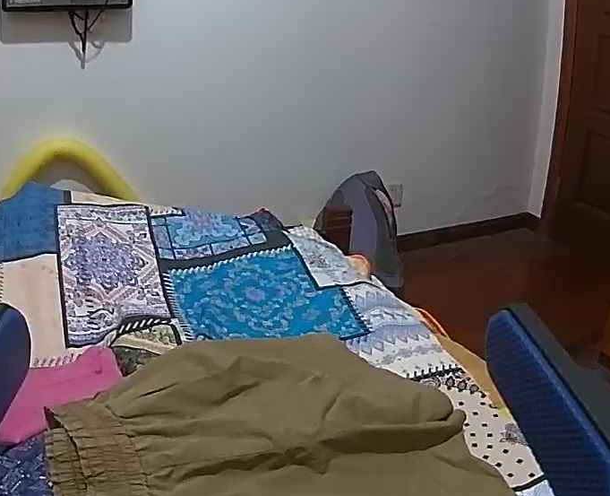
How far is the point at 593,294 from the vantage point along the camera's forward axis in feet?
6.64

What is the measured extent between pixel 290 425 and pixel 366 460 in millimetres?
83

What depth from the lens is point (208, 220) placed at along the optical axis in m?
1.02

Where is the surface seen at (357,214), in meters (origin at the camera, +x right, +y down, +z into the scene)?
(0.186, -0.114, 1.931)

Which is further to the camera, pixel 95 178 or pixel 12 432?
pixel 95 178

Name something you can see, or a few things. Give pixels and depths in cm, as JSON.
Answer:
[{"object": "patchwork bedspread", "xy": [237, 292], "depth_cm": 80.8}]

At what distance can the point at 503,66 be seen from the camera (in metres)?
2.22

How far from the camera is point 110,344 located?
706mm

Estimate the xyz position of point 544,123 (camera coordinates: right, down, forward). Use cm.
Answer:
(116.1, -55.5, 242.6)

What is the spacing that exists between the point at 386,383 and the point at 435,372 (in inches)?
3.46

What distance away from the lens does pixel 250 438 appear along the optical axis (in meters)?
0.47

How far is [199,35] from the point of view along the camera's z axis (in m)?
1.63

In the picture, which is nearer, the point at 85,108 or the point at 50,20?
the point at 50,20

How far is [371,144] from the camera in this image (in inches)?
81.61

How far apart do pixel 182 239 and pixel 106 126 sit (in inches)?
33.65

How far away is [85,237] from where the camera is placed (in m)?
0.88

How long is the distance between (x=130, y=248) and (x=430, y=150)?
158.9 cm

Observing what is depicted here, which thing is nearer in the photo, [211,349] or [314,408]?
[314,408]
